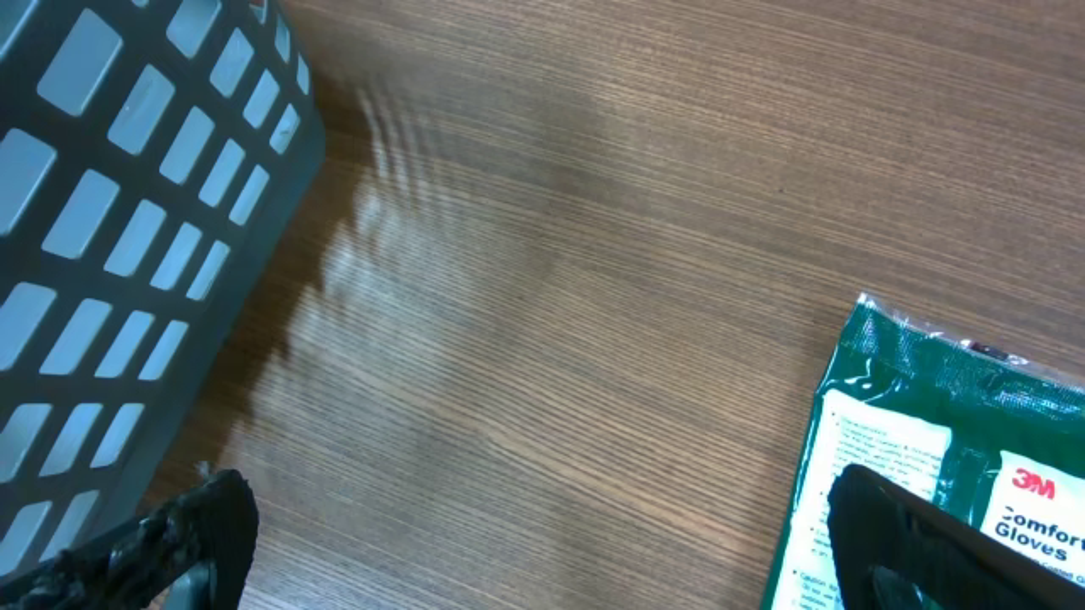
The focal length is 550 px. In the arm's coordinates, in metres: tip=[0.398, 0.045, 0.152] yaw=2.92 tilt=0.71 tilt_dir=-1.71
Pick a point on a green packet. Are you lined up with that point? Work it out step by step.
Green packet: at (940, 409)
Where the gripper would land, going straight down: (565, 469)
Error right in the image ≈ 0.162 m
Error up in the image ≈ 0.027 m
Image right, in the arm's axes = (cos(yaw), sin(yaw)) = (cos(2.92), sin(2.92)) = (-0.976, 0.220)
Image up, in the arm's axes = (-sin(yaw), cos(yaw)) = (-0.220, -0.976)
Move = error right * image right + error up * image up = 0.162 * (-0.976, 0.220) + 0.027 * (-0.220, -0.976) = (-0.164, 0.009) m
Goal = tip + move = (0.398, 0.045) + (-0.164, 0.009) = (0.234, 0.054) m
Length of the move = sqrt((-0.164)^2 + 0.009^2) = 0.164 m
Lined up (within 0.02 m)? 0.164 >= 0.02, so no
